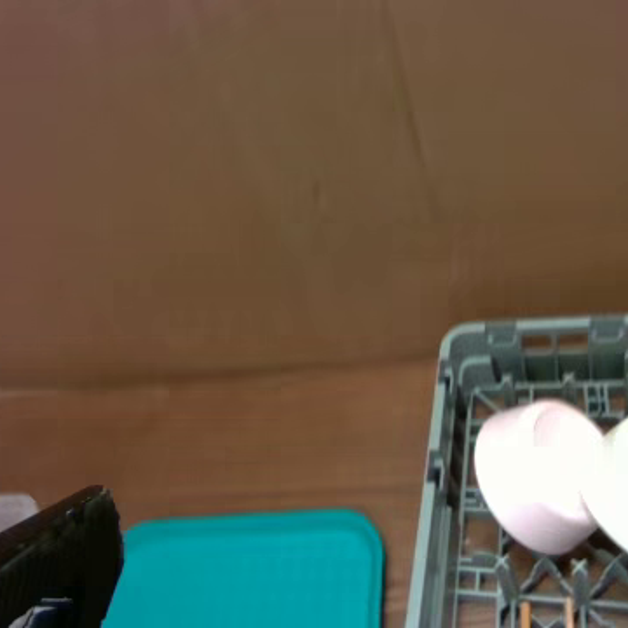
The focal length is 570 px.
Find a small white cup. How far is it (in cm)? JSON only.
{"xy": [538, 450], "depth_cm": 41.1}
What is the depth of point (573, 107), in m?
0.426
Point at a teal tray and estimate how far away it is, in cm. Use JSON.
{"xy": [243, 569], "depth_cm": 53.7}
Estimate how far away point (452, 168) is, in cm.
47.6
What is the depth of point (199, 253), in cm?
58.2
